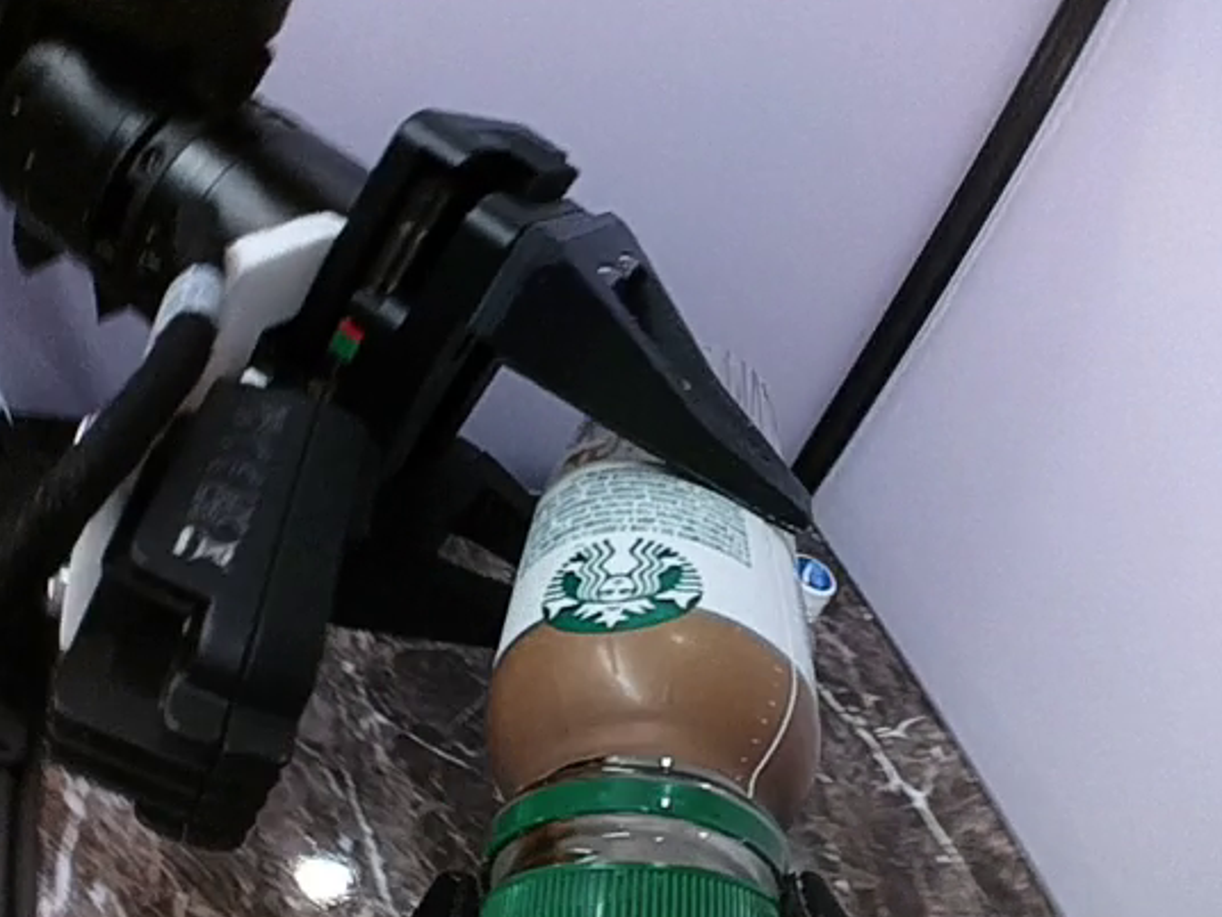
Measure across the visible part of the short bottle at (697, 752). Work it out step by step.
Real size: about 4.7 cm
Edge pixels: (488, 732), (815, 764)
Size in pixels = sqrt((815 - 488)^2 + (764 - 732)^2) = 329 px
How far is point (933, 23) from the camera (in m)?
0.55
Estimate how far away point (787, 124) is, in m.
0.58
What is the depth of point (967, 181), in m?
0.68
